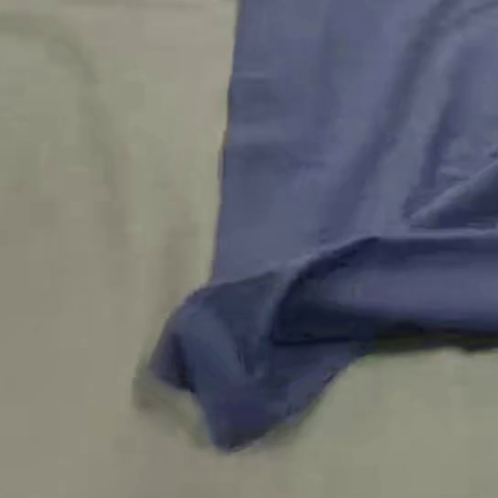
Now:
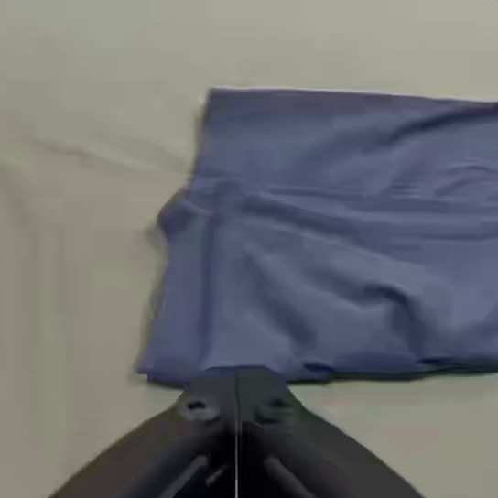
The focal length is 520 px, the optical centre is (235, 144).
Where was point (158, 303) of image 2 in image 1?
[231, 102]
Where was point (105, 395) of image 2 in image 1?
[189, 191]
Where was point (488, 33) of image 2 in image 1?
out of view
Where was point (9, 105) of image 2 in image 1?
out of view
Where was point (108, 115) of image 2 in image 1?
out of view
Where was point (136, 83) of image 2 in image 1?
out of view
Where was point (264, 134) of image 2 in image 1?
out of view
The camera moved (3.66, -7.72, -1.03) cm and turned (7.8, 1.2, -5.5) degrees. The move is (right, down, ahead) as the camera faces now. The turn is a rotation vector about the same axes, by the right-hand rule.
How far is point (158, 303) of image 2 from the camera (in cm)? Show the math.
In image 1: (231, 102)
Lens distortion: too large to triangulate
Depth ≈ 29.2 cm
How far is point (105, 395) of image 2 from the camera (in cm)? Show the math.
In image 1: (189, 191)
Lens distortion: too large to triangulate
Depth ≈ 23.9 cm
